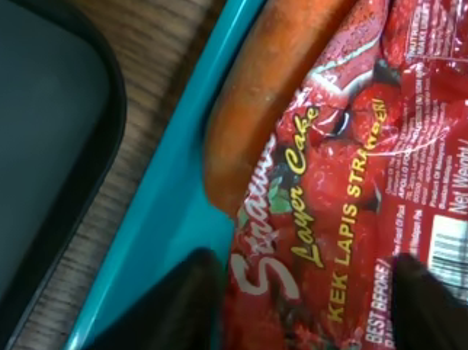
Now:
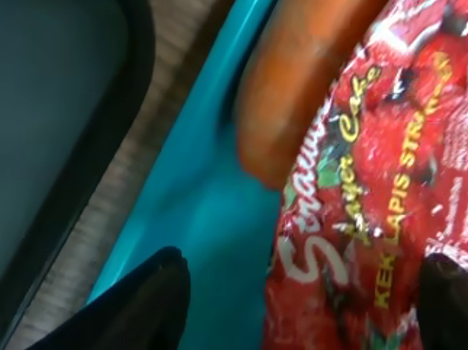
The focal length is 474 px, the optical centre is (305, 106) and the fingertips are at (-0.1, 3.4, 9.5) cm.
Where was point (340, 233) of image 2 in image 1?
[293, 256]
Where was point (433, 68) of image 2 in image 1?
[371, 110]
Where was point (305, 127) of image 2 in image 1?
[256, 159]
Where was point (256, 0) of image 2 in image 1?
[219, 53]
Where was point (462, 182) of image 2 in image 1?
[406, 209]
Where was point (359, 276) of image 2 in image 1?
[311, 293]
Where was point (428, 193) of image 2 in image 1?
[374, 220]
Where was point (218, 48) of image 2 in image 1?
[189, 93]
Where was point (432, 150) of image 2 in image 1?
[376, 182]
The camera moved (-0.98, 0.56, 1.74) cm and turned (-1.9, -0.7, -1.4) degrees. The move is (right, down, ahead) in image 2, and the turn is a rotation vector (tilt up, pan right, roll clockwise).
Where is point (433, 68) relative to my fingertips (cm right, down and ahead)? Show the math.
Match in image 1: (371, 110)
Lens distortion: small
With the camera's turn undone = (371, 110) rotated by (1.9, 0.7, 1.4) degrees = (377, 96)
Shift in x = 377 - 433 = -56 px
Pixels from centre = 377 - 305 = 72 px
Depth = (focal length * move right - pixels from centre * move ahead) / shift = (474 * (-0.98) - 72 * 1.74) / (-56) = (-464.52 - 125.28) / (-56) = -589.8 / (-56) = 10.5 cm
Right of the camera = (x - centre x) * depth / focal length = (433 - 305) * 10.5 / 474 = 2.8 cm
Down from the camera = (y - centre y) * depth / focal length = (68 - 106) * 10.5 / 474 = -0.8 cm
Offset = (right, down, depth) - fingertips = (2.8, -0.8, 10.5) - (-0.1, 3.4, 9.5) = (2.9, -4.2, 1.0) cm
Would closing now pinch that exact spot? no
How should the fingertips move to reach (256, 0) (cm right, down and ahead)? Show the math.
Match in image 1: (219, 53)
Lens distortion: small
With the camera's turn undone = (219, 53) rotated by (1.9, 0.7, 1.4) degrees = (226, 35)
Shift in y = 35 - 0 = 35 px
Pixels from centre = 35 - 106 = -71 px
Depth = (focal length * move down - pixels from centre * move ahead) / shift = (474 * 0.56 - (-71) * 1.74) / 35 = (265.44 - (-123.54)) / 35 = 388.98 / 35 = 11.1 cm
Right of the camera = (x - centre x) * depth / focal length = (256 - 305) * 11.1 / 474 = -1.1 cm
Down from the camera = (y - centre y) * depth / focal length = (0 - 106) * 11.1 / 474 = -2.5 cm
Offset = (right, down, depth) - fingertips = (-1.1, -2.5, 11.1) - (-0.1, 3.4, 9.5) = (-1.0, -5.9, 1.6) cm
Would closing now pinch that exact spot? no
